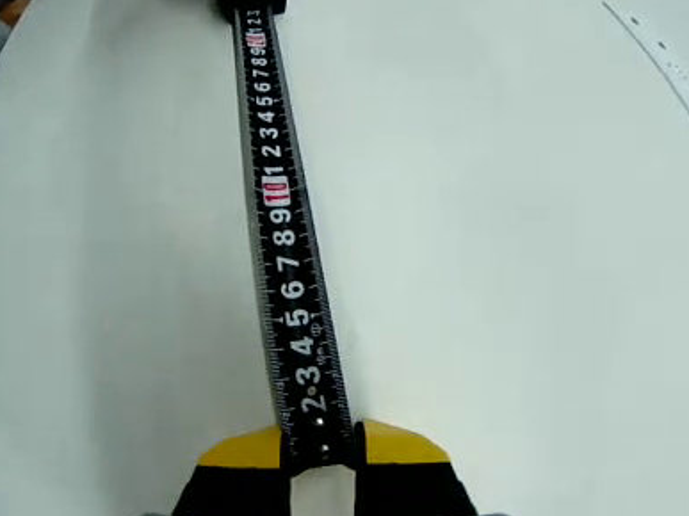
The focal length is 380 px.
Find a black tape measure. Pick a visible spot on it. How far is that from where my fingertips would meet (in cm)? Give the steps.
Where the fingertips would meet: pixel (337, 420), depth ≈ 12.5 cm
Black tape measure: pixel (299, 344), depth ≈ 12.1 cm
Ahead = object depth - fingertip depth = 12.1 - 12.5 = -0.4 cm
Right of the fingertips ≈ -1.3 cm
Down from the fingertips ≈ -3.0 cm
Straight-line distance = √(ahead² + right² + down²) = √((-0.4)² + (-1.3)² + (-3.0)²) = 3.3 cm
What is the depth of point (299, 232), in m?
0.137
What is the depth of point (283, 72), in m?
0.170
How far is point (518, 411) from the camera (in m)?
0.124
